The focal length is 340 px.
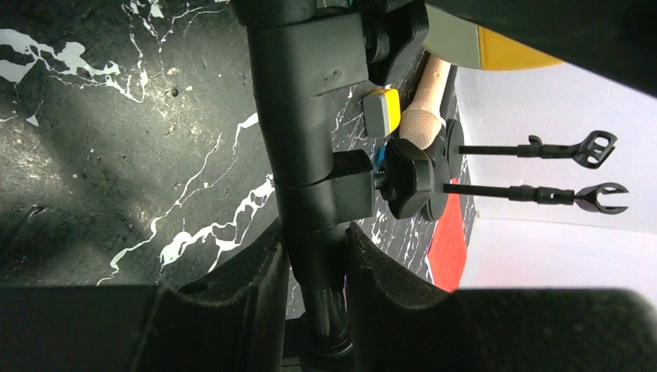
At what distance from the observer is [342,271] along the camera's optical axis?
5.06 inches

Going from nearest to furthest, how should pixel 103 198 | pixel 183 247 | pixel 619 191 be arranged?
pixel 103 198, pixel 183 247, pixel 619 191

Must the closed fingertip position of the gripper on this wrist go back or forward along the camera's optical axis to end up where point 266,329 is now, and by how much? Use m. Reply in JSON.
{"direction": "back", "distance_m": 0.063}

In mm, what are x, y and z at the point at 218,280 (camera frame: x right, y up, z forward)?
(-26, -23, 83)

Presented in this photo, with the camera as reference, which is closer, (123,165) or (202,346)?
(202,346)

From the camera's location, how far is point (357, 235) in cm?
12.5

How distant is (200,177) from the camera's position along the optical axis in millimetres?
188

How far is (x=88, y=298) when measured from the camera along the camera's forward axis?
0.033m

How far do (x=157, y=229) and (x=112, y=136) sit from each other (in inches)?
1.98

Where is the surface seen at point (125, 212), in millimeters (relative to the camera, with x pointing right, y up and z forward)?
(-93, -11, 156)

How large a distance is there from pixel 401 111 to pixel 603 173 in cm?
57.0

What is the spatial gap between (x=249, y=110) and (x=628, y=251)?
961mm

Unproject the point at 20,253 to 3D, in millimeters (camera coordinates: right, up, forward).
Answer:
(-115, -25, 126)

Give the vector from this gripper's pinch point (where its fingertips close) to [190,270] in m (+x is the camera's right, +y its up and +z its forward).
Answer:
(-0.072, -0.028, 0.039)

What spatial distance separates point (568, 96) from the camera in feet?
1.944

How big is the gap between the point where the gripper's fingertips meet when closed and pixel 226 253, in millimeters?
86

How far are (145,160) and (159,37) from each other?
60mm

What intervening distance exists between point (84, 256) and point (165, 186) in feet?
0.156

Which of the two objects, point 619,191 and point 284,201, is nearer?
point 284,201

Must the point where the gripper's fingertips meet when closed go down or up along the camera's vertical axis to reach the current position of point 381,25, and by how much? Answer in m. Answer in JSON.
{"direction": "up", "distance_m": 0.065}

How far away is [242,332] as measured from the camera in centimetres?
6.2

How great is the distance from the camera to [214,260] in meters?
0.202

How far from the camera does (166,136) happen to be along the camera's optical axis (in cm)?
17.0

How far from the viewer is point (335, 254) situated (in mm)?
123

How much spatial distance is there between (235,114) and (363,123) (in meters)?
0.170

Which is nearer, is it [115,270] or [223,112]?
[115,270]

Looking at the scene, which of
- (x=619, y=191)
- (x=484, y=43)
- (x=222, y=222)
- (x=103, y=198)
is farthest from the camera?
(x=619, y=191)
